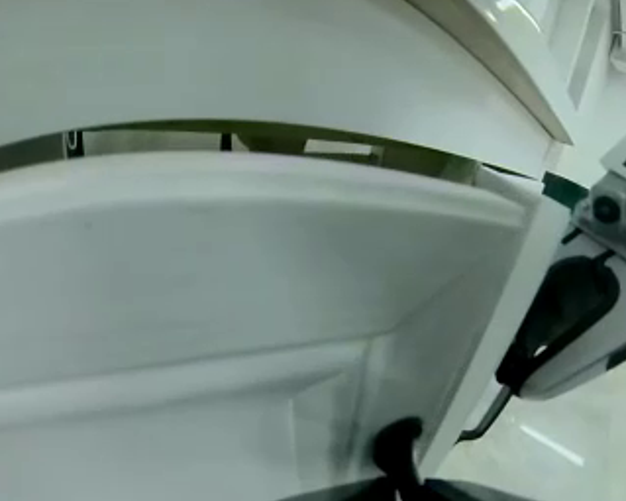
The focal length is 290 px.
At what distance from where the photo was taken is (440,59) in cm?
20.7

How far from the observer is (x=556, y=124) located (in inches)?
14.77

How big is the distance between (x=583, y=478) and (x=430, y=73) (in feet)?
3.401

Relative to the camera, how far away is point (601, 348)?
0.311 feet

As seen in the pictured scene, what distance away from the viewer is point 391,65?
18.5 cm

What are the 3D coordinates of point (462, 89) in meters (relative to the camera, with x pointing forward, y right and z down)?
(0.237, 0.118, -0.150)

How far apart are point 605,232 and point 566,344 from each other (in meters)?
0.078

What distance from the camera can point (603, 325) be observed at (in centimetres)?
10.1

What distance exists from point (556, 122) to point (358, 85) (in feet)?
1.296

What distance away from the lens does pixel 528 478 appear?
1.587ft

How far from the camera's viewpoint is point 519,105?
1.049 feet

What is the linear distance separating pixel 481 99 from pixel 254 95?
236 mm

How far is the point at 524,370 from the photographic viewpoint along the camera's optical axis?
0.122 m

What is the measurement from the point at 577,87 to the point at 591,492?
3.378 metres

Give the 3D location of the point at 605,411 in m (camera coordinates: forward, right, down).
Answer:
(0.616, 1.042, 0.539)

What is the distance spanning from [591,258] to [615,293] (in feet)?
0.096

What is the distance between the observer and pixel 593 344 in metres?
0.099

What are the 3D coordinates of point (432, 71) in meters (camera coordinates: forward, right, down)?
(0.208, 0.079, -0.140)
